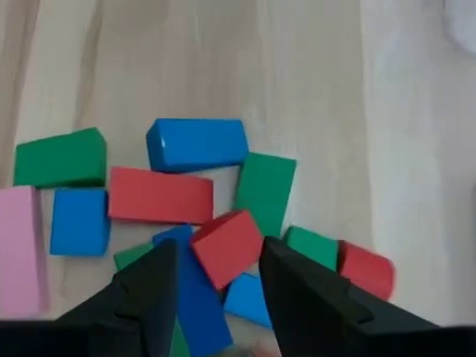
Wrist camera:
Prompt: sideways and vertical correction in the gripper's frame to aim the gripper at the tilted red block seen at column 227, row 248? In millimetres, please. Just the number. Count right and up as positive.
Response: (10, -39)

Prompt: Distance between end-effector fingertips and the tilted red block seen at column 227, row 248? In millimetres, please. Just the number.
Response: 80

